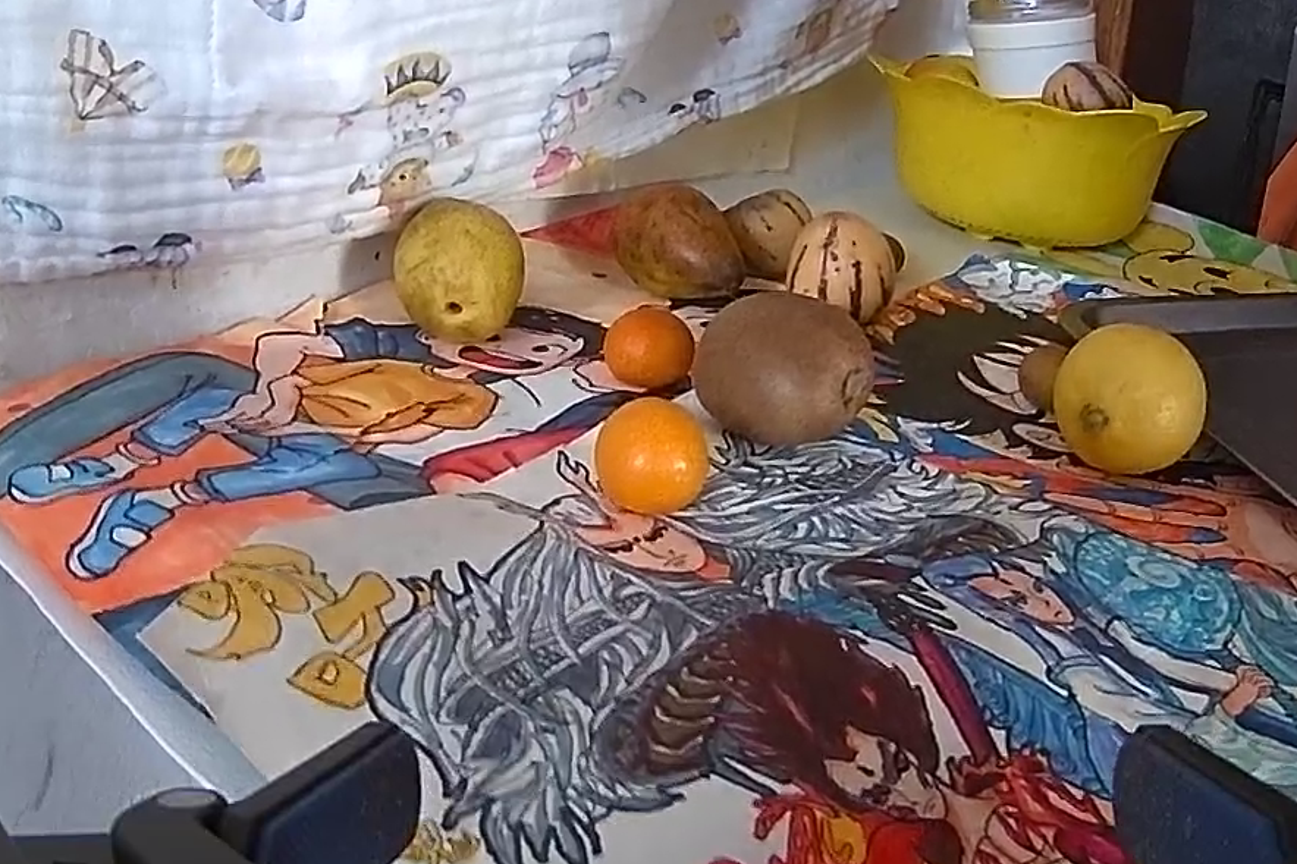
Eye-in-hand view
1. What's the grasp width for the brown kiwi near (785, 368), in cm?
5.9cm
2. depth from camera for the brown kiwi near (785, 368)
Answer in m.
0.353m
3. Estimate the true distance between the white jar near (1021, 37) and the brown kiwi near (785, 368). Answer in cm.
37.9cm
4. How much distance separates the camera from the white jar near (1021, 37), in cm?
61.5cm
